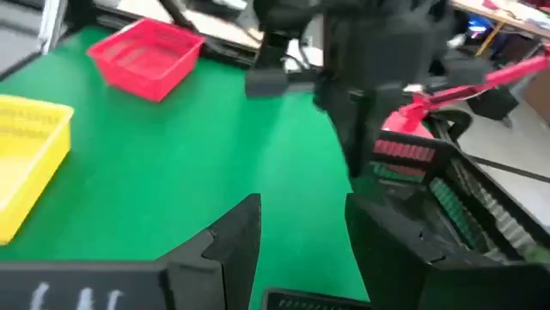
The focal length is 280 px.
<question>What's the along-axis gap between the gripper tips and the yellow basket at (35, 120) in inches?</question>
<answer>8.7 inches</answer>
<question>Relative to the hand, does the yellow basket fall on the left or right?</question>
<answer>left</answer>
